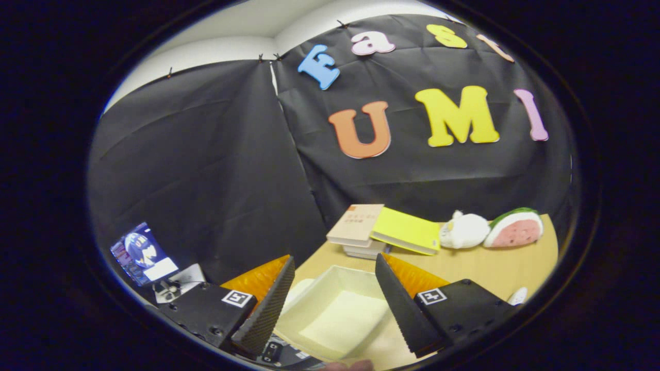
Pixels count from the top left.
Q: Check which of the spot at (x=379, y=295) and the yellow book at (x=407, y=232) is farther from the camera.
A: The yellow book at (x=407, y=232), by depth.
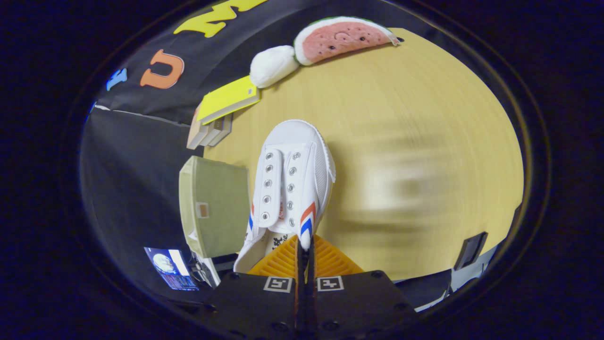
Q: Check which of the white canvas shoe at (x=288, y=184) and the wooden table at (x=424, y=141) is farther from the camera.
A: The wooden table, by depth.
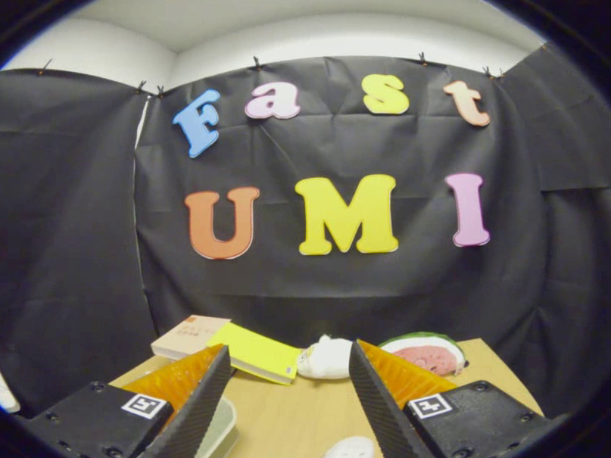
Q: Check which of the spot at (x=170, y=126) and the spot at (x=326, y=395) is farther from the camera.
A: The spot at (x=170, y=126), by depth.
